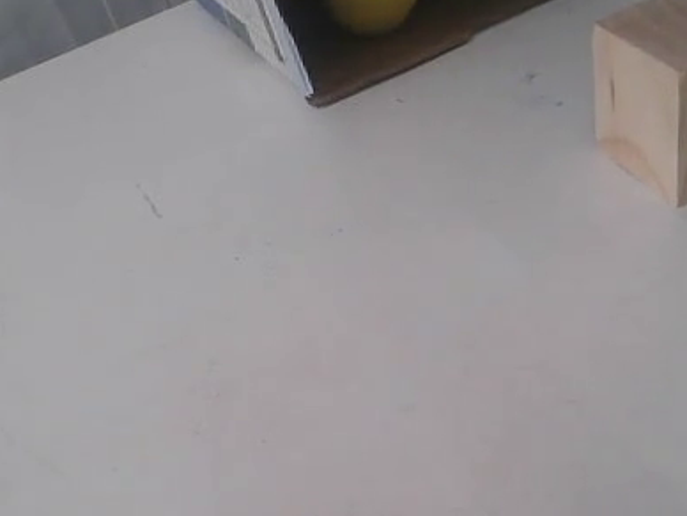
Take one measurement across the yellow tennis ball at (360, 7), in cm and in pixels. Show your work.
Real span ~ 4.9 cm
Opposite edges: (328, 7), (411, 7)
Span in the image = 411 - 328 = 83 px
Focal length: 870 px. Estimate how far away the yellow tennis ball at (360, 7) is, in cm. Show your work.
Distance = focal length * real span / span in the image = 870 * 4.9 / 83 = 51.4 cm
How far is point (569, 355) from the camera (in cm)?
31.8
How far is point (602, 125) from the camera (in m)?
0.391
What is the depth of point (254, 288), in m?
0.393
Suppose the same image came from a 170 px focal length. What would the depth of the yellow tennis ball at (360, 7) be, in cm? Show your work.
Distance = focal length * real span / span in the image = 170 * 4.9 / 83 = 10.0 cm
